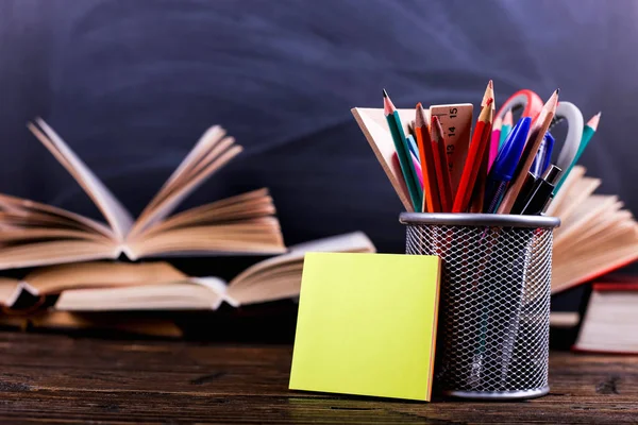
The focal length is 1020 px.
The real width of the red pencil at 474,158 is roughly 8mm.
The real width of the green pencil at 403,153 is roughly 7mm.
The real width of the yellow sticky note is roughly 90mm.
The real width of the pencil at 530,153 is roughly 7mm.
